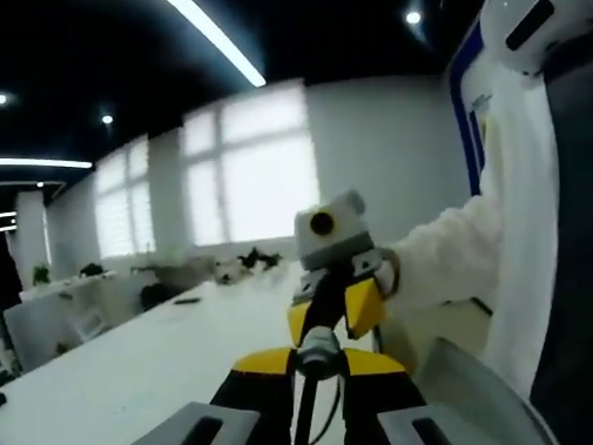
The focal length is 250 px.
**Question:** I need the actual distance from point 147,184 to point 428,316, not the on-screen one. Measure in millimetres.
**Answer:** Estimated: 3690 millimetres.

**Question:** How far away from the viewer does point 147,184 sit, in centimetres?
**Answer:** Close to 289.7 centimetres.

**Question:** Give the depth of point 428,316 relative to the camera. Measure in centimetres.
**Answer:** 205.1 centimetres, roughly.

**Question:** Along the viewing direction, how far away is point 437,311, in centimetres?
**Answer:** Point 437,311 sits about 209.9 centimetres away.

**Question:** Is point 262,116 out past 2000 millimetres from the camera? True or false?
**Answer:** true

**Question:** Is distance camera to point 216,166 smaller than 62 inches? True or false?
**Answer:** false

